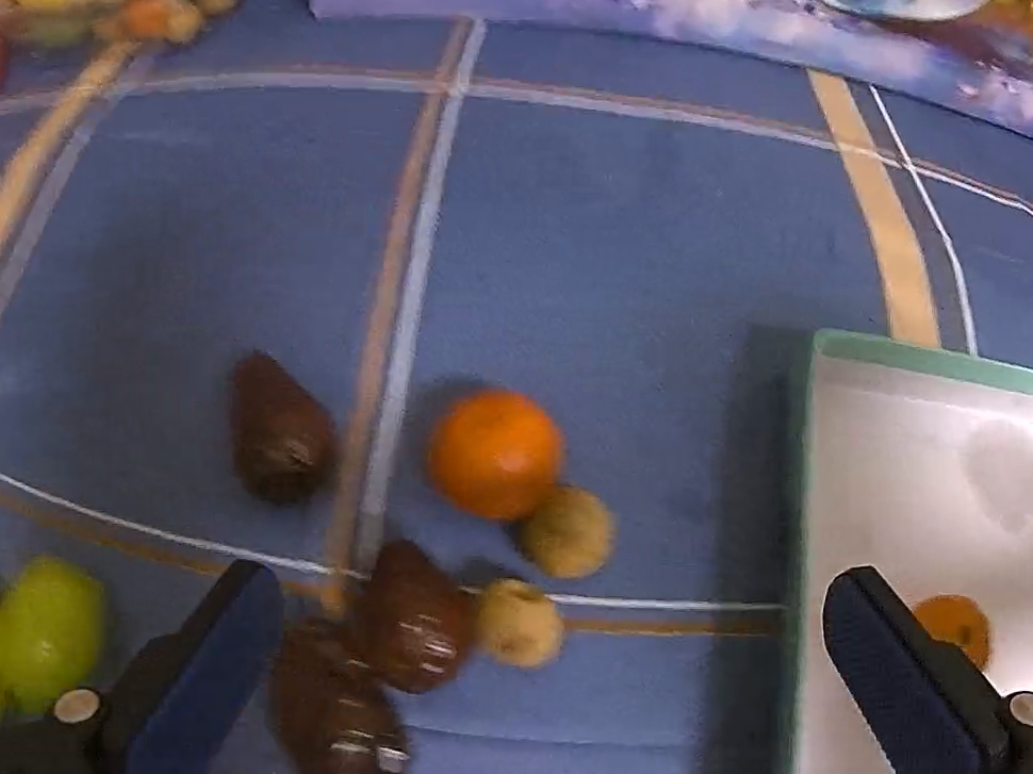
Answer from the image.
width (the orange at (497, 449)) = 1.5 inches.
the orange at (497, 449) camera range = 7.2 inches.
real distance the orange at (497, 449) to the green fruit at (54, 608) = 5.8 inches.
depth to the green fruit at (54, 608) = 5.7 inches.
